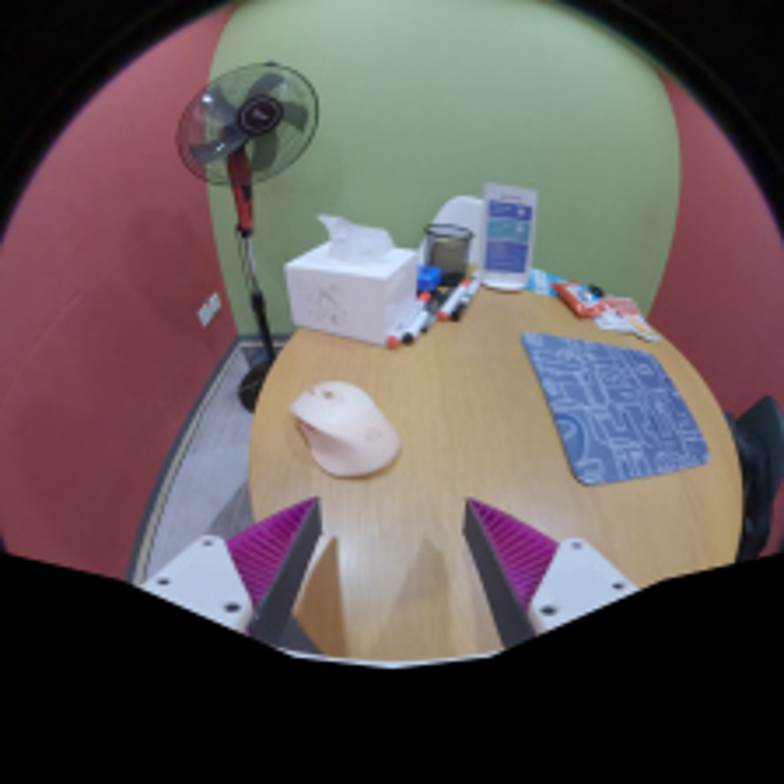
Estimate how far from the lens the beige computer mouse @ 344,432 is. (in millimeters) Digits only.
236
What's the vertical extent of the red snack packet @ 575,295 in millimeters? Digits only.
31
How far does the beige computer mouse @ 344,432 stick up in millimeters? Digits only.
46
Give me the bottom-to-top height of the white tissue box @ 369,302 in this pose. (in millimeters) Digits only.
95
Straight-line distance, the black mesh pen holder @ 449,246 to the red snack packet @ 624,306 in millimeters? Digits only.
436
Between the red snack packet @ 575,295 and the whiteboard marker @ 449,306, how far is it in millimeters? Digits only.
271
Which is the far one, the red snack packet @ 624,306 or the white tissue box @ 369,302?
red snack packet
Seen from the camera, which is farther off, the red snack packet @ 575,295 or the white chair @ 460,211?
white chair
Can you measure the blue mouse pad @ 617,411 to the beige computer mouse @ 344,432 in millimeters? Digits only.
324
